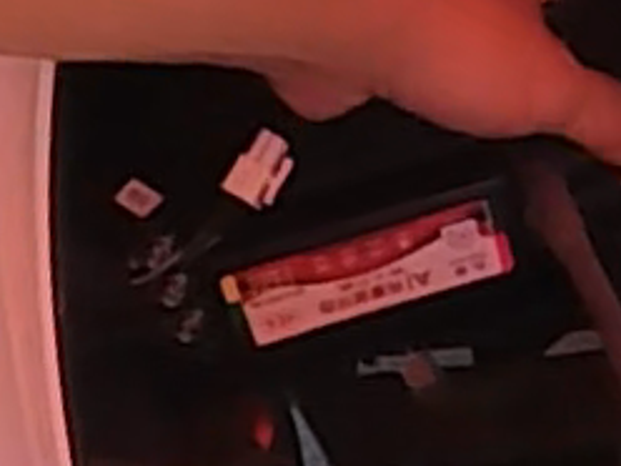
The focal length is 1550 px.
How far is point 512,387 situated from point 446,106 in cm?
37.8

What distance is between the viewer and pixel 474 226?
458 millimetres

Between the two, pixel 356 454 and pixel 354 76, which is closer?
pixel 354 76

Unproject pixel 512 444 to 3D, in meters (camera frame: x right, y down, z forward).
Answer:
(0.101, 0.105, 0.769)

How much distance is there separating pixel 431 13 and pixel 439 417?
1.333ft

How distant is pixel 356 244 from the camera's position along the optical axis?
18.01 inches

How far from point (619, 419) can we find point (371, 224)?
0.346 metres

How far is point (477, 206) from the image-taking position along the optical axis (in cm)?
45.5

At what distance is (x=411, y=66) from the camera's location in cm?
40.0

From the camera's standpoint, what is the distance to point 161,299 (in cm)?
46.5

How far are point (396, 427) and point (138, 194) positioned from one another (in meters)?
0.343

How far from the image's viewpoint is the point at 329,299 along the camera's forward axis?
46.7 centimetres

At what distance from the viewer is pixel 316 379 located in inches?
29.89

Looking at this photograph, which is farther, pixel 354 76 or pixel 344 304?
pixel 344 304

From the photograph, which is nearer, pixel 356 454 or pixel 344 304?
pixel 344 304

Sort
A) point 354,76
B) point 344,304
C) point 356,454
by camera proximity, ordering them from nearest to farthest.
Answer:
point 354,76
point 344,304
point 356,454

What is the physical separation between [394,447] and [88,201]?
350 mm

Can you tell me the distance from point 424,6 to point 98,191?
0.120 metres

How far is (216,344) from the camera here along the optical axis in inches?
29.57

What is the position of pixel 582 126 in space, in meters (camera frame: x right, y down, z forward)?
(0.075, -0.030, 0.426)

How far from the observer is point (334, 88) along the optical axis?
41.1cm

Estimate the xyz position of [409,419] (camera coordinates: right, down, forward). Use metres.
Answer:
(0.049, 0.093, 0.769)

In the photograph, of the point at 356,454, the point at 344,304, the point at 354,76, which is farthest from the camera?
the point at 356,454
